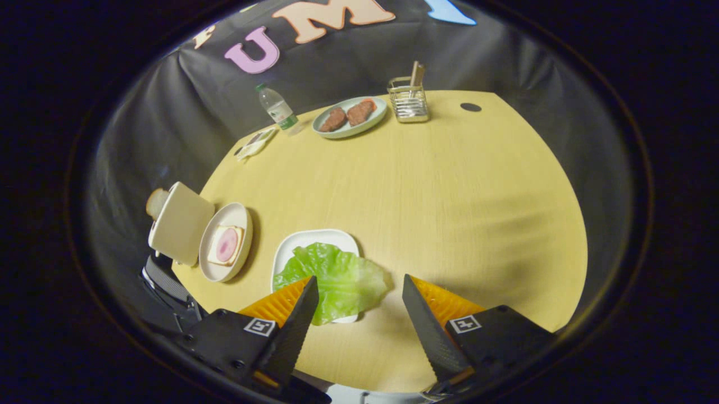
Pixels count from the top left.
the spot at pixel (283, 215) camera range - 33 cm
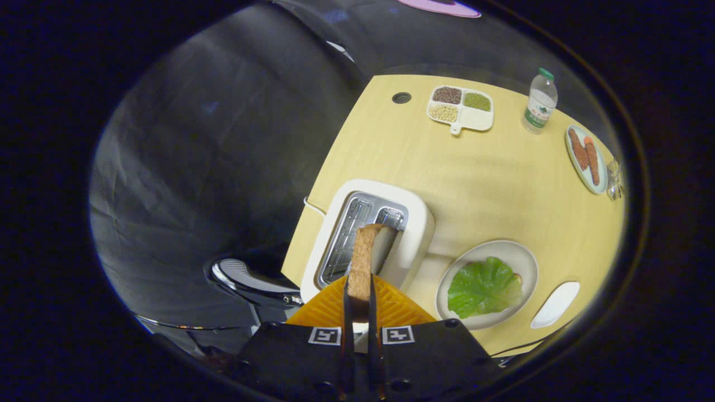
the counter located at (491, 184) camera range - 29 cm
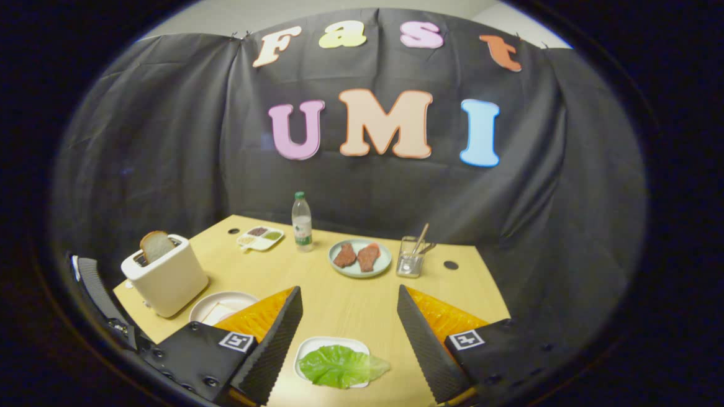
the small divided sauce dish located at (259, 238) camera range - 71 cm
